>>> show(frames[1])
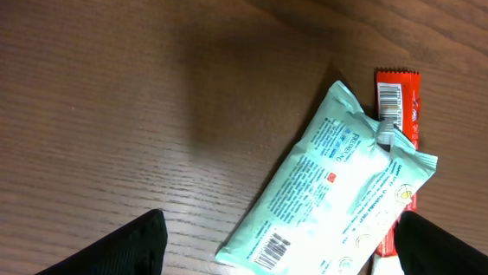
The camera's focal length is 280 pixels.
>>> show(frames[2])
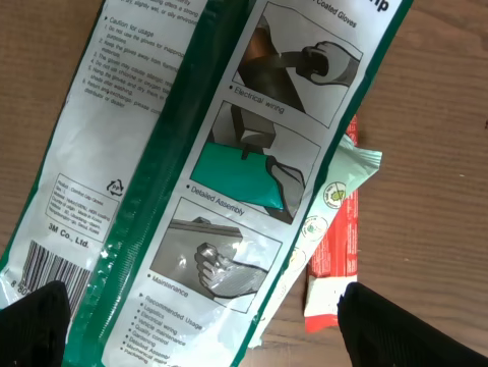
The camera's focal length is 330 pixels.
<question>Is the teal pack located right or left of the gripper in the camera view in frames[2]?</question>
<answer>left</answer>
